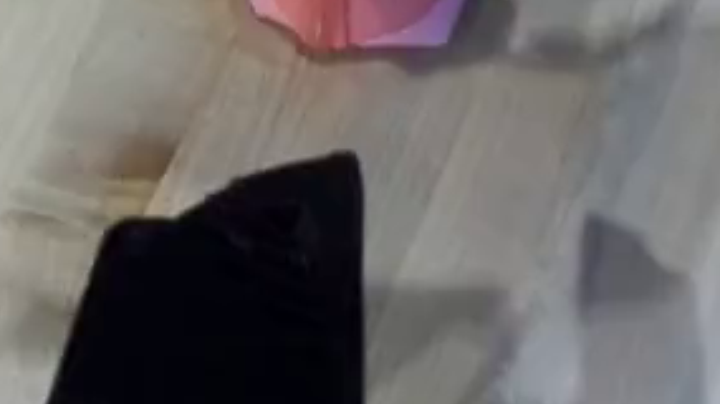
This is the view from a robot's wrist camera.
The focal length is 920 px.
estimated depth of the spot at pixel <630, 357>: 33.6 centimeters
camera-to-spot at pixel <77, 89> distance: 33.3 centimeters
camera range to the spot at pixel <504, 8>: 35.4 centimeters
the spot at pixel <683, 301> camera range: 34.1 centimeters
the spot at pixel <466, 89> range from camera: 34.7 centimeters
